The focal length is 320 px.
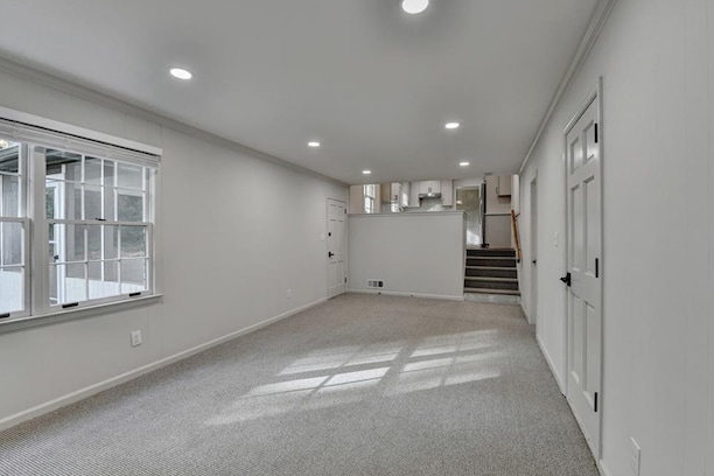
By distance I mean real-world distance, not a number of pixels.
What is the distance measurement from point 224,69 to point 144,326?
236 centimetres

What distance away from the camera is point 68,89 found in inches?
96.1

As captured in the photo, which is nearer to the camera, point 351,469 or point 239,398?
point 351,469

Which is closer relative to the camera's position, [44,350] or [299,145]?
[44,350]

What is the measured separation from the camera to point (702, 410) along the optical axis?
904 mm

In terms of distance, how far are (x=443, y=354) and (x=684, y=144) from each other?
288cm

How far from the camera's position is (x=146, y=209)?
3051mm

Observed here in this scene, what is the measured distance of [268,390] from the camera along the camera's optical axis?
2.64 meters

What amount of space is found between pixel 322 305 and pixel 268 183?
7.94ft

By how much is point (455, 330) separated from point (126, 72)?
169 inches

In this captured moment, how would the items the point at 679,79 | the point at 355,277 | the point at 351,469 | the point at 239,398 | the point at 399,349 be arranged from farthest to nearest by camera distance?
the point at 355,277 → the point at 399,349 → the point at 239,398 → the point at 351,469 → the point at 679,79

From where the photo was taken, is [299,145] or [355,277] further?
[355,277]

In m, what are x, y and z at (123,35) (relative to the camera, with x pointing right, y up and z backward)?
(-1.35, 1.17, -1.88)

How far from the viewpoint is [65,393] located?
8.01ft

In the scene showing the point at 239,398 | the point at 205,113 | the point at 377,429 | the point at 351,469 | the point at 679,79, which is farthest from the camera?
the point at 205,113

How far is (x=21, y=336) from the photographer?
2228mm

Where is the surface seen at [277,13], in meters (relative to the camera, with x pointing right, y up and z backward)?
(-0.41, 1.16, -1.67)

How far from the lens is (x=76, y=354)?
8.24 ft

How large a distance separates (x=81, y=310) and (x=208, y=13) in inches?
93.2

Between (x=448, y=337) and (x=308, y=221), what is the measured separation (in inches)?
118

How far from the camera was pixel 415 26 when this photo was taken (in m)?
1.76

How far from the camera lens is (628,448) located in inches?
54.5

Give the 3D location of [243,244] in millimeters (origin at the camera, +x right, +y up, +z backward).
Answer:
(-1459, -84, -4164)
